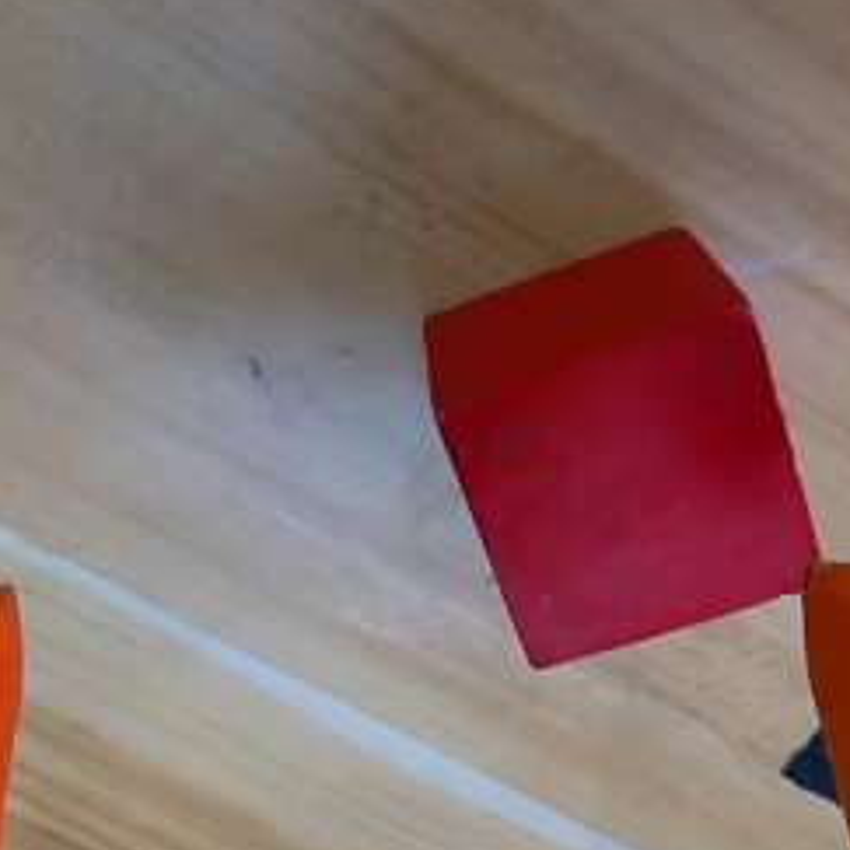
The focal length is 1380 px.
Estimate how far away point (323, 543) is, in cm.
22.1
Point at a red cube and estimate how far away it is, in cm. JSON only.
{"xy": [606, 414], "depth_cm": 16.6}
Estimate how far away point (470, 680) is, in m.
0.231
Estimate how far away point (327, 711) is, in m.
0.235
